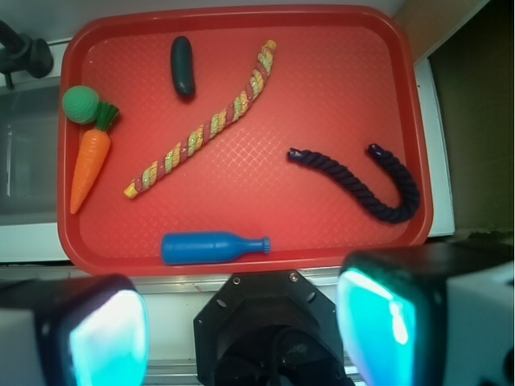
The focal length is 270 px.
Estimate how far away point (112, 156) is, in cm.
29.8
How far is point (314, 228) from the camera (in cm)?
29.6
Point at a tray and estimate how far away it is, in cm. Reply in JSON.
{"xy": [339, 94], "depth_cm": 30.7}
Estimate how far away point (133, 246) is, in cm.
29.2
